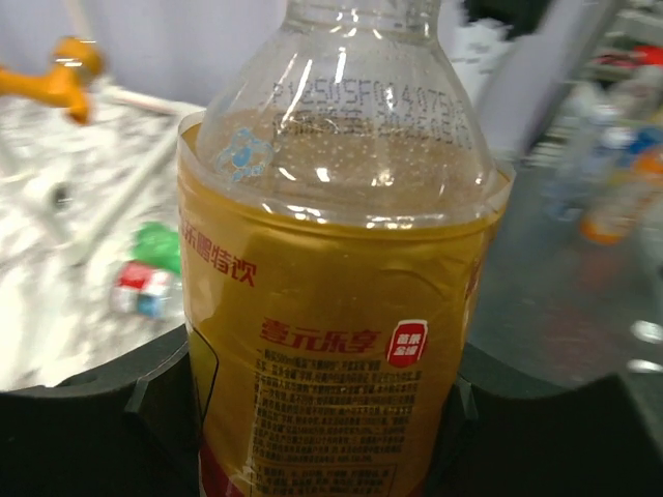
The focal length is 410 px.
which one closer to camera, pixel (241, 325) or pixel (152, 165)?
Answer: pixel (241, 325)
What's the depth of pixel (127, 405) in this frame?
Answer: ~6.6 cm
What depth does the camera see pixel (264, 149) at?
Answer: ~6.3 cm
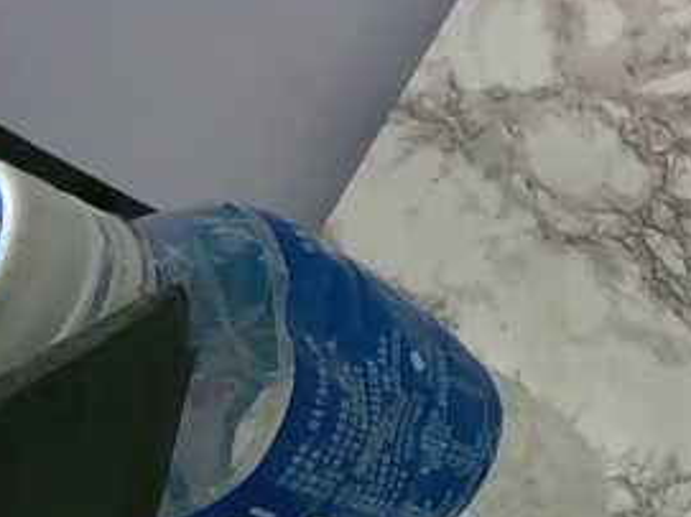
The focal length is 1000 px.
which one closer to camera, pixel (332, 283) or pixel (638, 31)?
Answer: pixel (332, 283)
What's the depth of pixel (467, 474) in this frame?
Answer: ~20.3 cm
What depth does the camera see pixel (562, 345) at?
Answer: ~55.4 cm
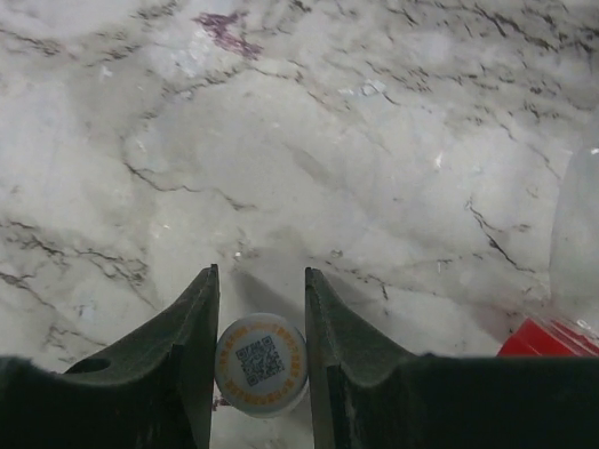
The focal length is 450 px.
which one closer to camera, pixel (581, 406) or pixel (423, 225)?
Answer: pixel (581, 406)
What's the depth of pixel (57, 154) in this frame?
Answer: ~17.5 cm
What depth does the camera see pixel (383, 63) at?
Answer: ~14.9 cm
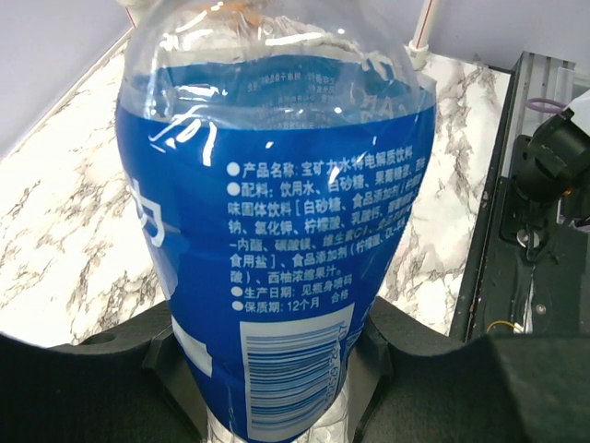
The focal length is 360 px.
which one closer to camera, pixel (522, 149) or pixel (30, 319)?
Answer: pixel (30, 319)
What's the depth of pixel (494, 66) in this frame?
Answer: ~68.6 cm
What depth does the camera see pixel (568, 97) at?
Answer: ~62.6 cm
